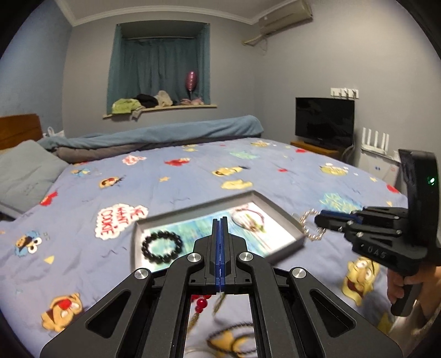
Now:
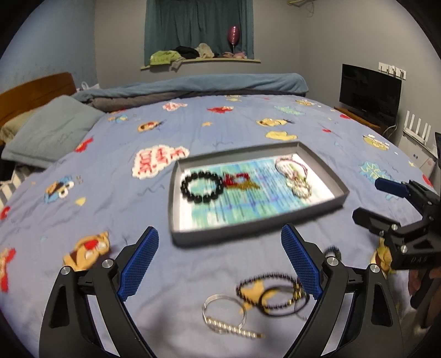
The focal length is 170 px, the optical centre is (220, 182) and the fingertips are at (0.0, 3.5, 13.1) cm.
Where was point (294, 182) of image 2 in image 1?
[252, 232]
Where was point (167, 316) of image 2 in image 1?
out of view
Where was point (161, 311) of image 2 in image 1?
out of view
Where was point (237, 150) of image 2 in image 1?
[193, 207]
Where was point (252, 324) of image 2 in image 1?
out of view
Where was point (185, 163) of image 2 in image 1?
[145, 224]
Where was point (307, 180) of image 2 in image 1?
[265, 228]
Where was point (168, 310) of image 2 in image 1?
out of view
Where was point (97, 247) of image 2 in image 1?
[71, 307]
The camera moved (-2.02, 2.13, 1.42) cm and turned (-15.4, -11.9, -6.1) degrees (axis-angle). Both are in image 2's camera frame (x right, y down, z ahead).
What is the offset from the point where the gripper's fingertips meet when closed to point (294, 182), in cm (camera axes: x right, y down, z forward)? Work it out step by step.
Match in image 1: (252, 232)
Lens distortion: too large to triangulate
Estimated depth ~ 31.3 cm
Right of the camera ~ 14.6 cm
Down from the camera ~ 0.2 cm
Offset = (right, down, depth) - fingertips = (14.6, 0.2, 31.3) - (0.0, 3.5, 13.1) = (14.6, -3.3, 18.2) cm
If I closed now, would that point be between the fingertips? no
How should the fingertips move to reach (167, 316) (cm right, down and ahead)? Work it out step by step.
Match in image 1: out of view, so can't triangulate
Estimated depth ~ 13.8 cm
Right of the camera ~ -5.8 cm
Down from the camera ~ 14.9 cm
Offset = (right, down, depth) - fingertips = (-5.8, 14.9, 13.8) - (0.0, 3.5, 13.1) = (-5.8, 11.4, 0.7) cm
If I closed now, would that point be between the fingertips? no
